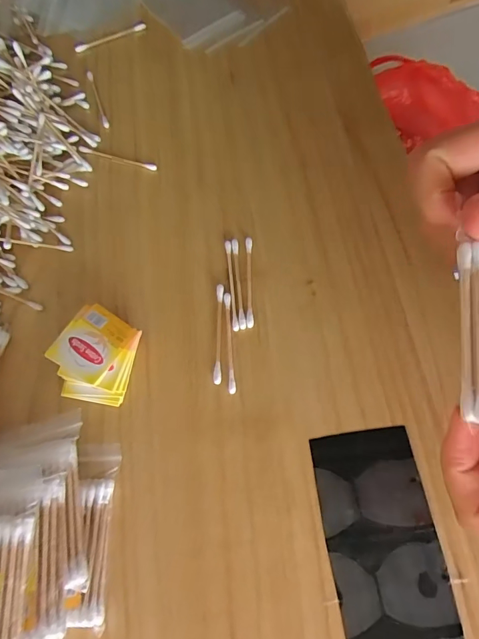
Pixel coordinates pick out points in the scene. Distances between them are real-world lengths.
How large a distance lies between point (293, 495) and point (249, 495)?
0.084 ft

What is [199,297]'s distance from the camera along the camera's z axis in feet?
1.01

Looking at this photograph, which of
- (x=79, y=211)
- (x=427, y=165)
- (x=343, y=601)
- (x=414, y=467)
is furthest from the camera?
(x=79, y=211)

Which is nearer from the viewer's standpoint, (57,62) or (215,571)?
(215,571)

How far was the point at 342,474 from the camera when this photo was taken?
10.16 inches

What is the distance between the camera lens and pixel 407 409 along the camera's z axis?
268 mm

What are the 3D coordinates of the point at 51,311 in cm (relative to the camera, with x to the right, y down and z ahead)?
(-13.6, -0.6, 31.1)

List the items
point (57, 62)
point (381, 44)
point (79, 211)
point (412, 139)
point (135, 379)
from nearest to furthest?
point (135, 379)
point (79, 211)
point (57, 62)
point (412, 139)
point (381, 44)

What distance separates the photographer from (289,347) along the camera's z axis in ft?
0.95

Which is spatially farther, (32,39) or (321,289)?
(32,39)

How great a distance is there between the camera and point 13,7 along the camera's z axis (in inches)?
17.74

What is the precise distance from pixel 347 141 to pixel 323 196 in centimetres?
6.1

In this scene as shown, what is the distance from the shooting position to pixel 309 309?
11.80 inches

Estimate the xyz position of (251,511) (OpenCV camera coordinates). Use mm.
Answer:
(7, 113, 252)

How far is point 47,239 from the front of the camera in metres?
0.33

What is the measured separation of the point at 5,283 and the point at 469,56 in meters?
1.38

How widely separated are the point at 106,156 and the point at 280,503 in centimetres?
30.5

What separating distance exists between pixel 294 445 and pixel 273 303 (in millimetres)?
96

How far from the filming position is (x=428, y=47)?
1178 mm

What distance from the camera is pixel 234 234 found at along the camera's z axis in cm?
32.7

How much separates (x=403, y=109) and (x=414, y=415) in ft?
3.09

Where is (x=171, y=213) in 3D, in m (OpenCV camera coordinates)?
(-0.054, -0.083, 0.339)

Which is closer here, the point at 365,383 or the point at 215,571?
the point at 215,571
